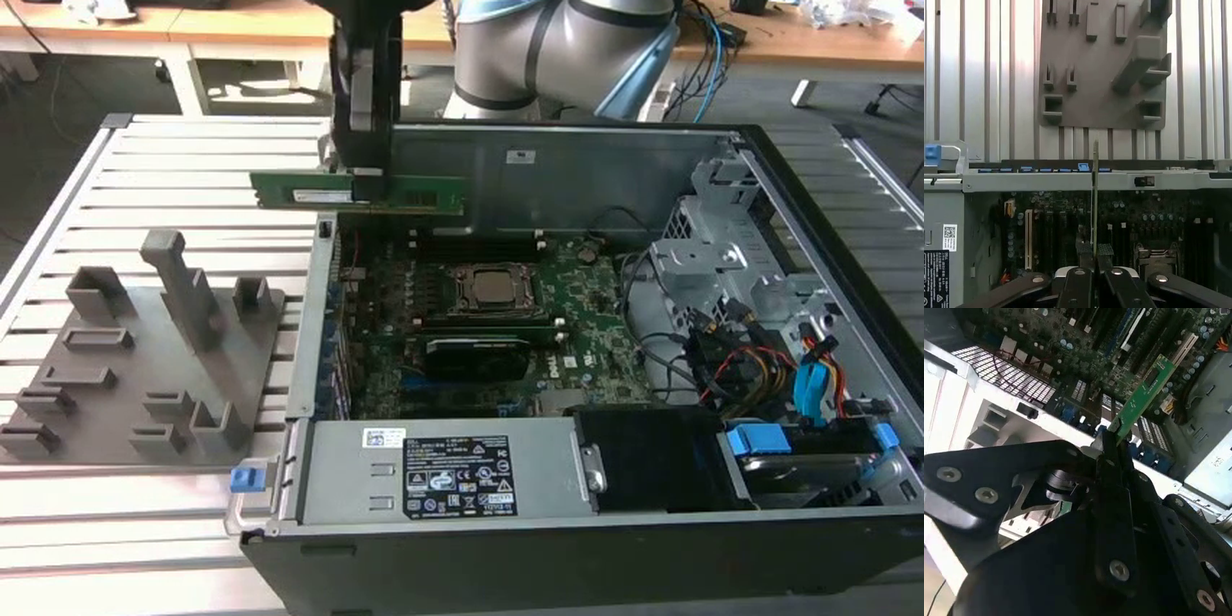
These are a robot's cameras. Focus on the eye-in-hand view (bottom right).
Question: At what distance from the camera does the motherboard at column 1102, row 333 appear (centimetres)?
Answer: 32.8 cm

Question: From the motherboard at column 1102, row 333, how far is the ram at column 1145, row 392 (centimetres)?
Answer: 21.4 cm

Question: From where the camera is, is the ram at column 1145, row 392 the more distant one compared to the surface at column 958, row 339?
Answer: No

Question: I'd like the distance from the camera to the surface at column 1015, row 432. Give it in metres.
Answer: 0.437 m

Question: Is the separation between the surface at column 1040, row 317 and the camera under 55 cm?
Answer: Yes

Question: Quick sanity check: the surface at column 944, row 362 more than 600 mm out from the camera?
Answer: No

